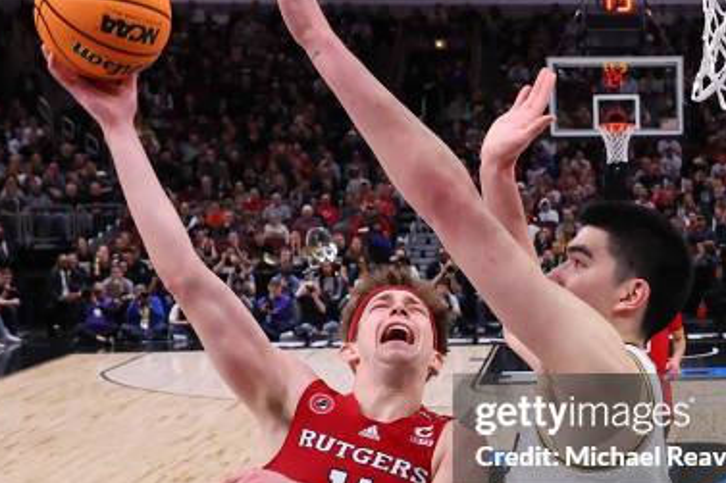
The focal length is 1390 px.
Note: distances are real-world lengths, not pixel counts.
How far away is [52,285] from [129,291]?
136 centimetres

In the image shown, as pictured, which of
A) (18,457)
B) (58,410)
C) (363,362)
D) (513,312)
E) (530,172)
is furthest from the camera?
(530,172)

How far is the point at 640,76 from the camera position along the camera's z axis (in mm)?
19884

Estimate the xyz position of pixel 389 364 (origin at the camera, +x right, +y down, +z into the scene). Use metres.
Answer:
(0.05, 0.25, 2.75)

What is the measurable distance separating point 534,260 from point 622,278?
0.22 meters

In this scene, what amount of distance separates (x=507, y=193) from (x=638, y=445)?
0.62 meters

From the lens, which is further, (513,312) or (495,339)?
(495,339)

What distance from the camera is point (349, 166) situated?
23.9 m

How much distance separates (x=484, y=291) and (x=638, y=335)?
1.61 ft

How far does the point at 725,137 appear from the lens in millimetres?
24709

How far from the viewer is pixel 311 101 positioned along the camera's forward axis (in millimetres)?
27177

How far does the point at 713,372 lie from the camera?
554 inches

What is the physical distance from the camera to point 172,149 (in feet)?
82.2

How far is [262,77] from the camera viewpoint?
27.7 meters

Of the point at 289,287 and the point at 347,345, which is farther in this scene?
the point at 289,287

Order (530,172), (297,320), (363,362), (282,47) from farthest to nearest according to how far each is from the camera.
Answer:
(282,47), (530,172), (297,320), (363,362)

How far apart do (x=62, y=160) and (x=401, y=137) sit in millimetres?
22049

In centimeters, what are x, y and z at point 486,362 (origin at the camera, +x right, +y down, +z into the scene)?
(132, 130, 1484)

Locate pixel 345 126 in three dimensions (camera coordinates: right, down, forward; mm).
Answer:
(-330, -2191, 26443)

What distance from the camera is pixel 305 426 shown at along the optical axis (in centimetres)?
275

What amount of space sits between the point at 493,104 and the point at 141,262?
10.7m

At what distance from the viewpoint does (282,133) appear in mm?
25779

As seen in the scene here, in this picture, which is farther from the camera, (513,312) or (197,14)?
(197,14)
